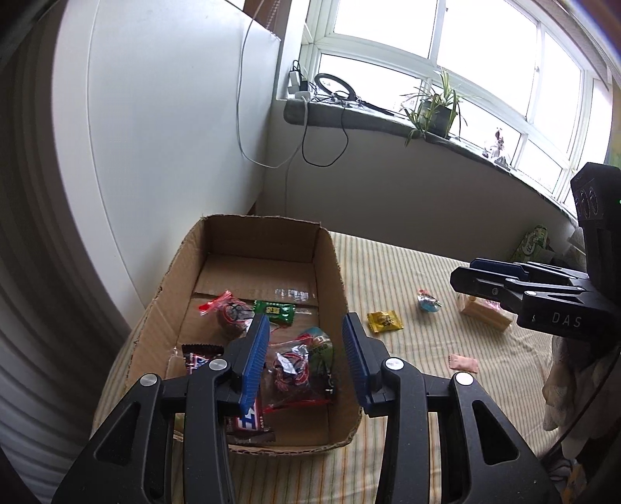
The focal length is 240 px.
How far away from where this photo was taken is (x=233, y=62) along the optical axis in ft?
0.974

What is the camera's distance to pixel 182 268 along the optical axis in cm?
23.4

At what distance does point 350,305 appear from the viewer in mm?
292

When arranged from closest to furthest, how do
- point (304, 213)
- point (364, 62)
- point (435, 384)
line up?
1. point (435, 384)
2. point (304, 213)
3. point (364, 62)

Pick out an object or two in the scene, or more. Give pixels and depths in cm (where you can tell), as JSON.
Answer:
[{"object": "red-edged clear pack", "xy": [229, 314]}, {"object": "yellow candy", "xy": [384, 321], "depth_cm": 26.5}, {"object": "green candy", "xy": [273, 310], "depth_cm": 25.8}, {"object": "open cardboard box", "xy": [330, 255], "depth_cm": 27.2}, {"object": "potted plant", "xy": [434, 113], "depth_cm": 55.2}]

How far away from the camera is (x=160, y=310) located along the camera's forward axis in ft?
0.600

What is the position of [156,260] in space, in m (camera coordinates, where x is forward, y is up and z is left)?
(0.261, -0.004, 0.189)

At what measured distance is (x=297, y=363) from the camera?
18.0 centimetres

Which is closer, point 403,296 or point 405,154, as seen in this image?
point 403,296

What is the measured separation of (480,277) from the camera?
0.467 feet

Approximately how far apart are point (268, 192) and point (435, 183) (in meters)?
0.555

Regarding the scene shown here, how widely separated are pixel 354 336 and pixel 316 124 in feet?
2.230

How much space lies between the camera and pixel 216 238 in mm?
306

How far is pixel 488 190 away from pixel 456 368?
2.423 ft

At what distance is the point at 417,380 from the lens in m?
0.067

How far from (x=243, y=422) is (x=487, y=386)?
28.7 centimetres

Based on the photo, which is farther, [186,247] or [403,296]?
[403,296]

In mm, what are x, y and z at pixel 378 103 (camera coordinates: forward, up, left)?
(1147, 907, -426)
